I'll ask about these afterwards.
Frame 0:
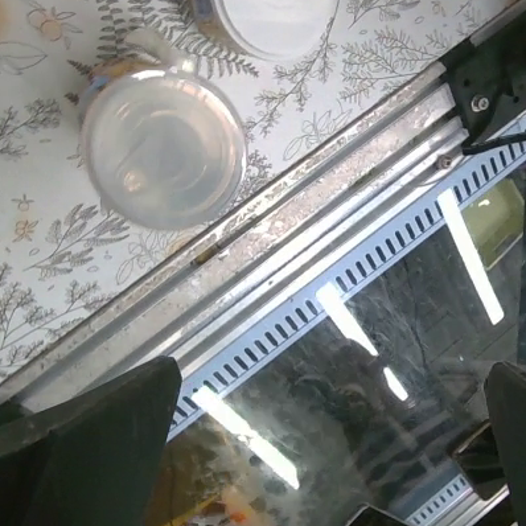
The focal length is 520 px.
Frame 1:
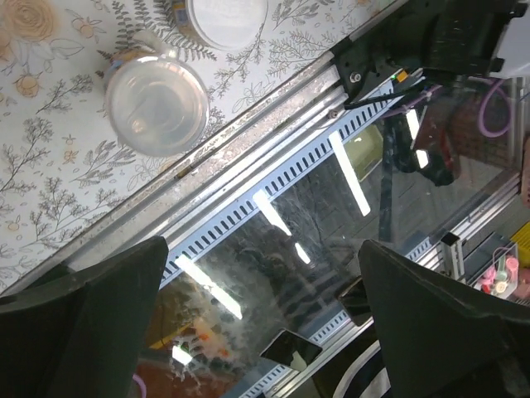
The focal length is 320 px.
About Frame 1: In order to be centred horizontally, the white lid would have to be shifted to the right.
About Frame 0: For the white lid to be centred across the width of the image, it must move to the right.
